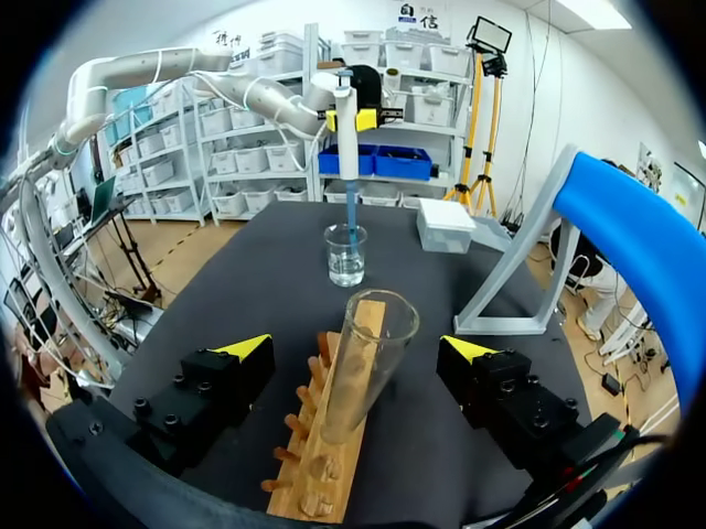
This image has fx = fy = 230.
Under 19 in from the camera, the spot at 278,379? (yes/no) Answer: yes
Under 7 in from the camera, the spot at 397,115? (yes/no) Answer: no
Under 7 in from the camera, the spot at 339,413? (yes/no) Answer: yes
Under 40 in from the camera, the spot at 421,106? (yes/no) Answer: no
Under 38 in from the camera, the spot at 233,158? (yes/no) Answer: no
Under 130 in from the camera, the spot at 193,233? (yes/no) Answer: yes
